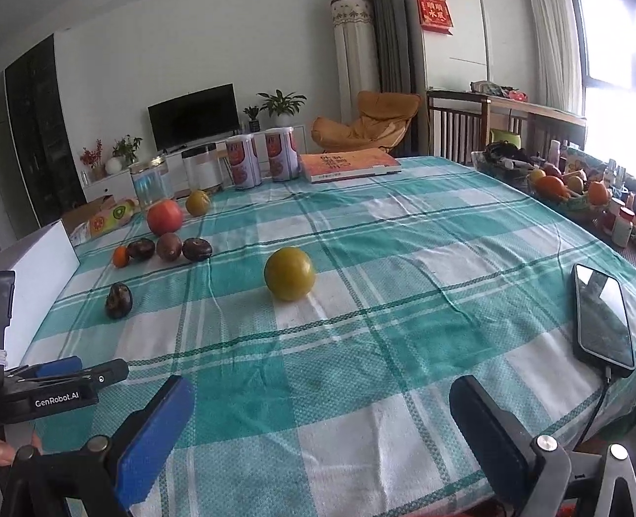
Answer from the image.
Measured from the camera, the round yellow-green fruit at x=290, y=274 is 279 millimeters away.
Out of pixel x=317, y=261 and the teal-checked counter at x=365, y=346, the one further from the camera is pixel x=317, y=261.
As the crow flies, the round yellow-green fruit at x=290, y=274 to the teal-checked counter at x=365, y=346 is 96 millimeters.
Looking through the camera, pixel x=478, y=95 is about 1571 millimeters away.
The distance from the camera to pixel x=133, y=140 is 2478 millimeters.
